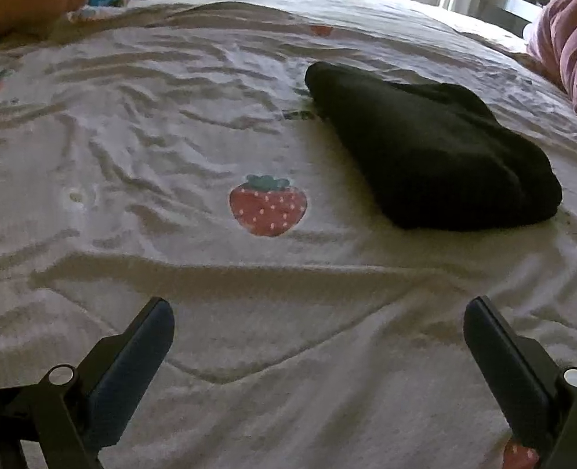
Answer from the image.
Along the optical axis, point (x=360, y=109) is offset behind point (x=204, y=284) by 0.11 m.
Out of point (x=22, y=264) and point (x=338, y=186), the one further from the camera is point (x=338, y=186).
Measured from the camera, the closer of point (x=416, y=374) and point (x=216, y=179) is point (x=416, y=374).
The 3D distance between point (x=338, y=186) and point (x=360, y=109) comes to 0.08 m.
